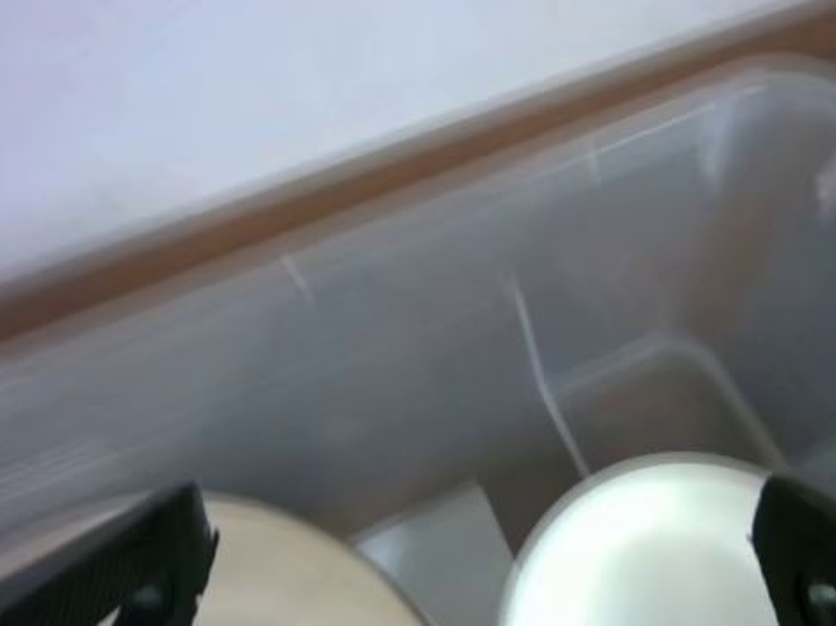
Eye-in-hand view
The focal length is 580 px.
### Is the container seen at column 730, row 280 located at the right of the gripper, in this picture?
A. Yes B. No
A.

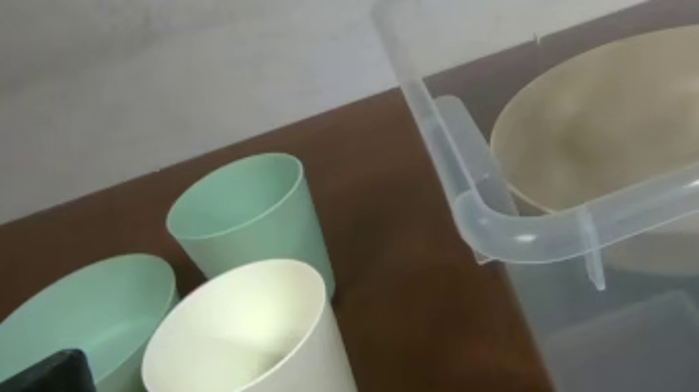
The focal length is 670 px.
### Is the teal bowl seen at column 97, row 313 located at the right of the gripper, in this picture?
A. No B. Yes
A.

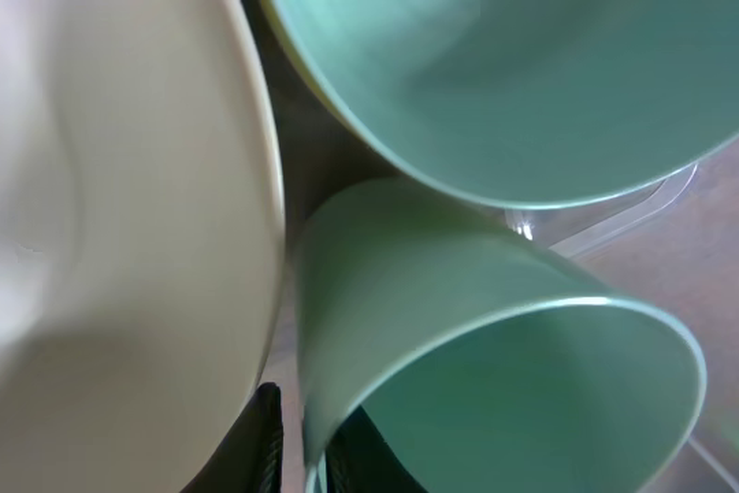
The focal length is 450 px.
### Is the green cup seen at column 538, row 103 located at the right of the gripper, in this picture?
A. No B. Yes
B.

